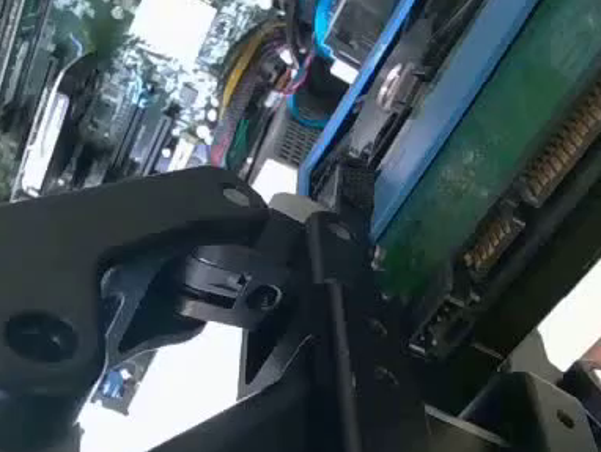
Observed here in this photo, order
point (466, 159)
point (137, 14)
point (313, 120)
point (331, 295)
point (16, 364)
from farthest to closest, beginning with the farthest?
point (137, 14) → point (313, 120) → point (466, 159) → point (331, 295) → point (16, 364)

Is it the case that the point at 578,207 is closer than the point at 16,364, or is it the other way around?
the point at 16,364

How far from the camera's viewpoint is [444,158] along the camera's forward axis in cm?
12.7

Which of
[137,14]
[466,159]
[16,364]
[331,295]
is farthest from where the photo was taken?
[137,14]

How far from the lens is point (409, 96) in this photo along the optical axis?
0.523 feet

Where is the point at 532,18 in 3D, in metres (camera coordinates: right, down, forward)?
(0.044, -0.039, 0.114)

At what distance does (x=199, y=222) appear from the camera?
9.7cm

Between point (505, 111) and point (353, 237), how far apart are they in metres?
0.037

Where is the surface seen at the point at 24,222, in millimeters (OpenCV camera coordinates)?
(-34, 0, 81)

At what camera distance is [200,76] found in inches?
17.47

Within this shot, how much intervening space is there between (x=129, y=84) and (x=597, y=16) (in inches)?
15.61

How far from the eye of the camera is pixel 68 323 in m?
0.071

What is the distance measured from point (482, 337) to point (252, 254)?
0.043m

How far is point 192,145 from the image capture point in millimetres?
459

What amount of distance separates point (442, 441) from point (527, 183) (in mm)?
45

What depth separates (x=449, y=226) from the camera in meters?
0.116

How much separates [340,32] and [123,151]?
9.24 inches

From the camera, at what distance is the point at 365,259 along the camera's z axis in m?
0.110

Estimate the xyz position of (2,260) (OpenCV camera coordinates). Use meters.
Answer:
(-0.034, 0.004, 0.075)

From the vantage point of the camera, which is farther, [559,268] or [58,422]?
[559,268]

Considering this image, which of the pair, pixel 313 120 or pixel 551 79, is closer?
pixel 551 79

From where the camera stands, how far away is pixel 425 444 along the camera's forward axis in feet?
0.237

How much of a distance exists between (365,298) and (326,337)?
0.012 meters
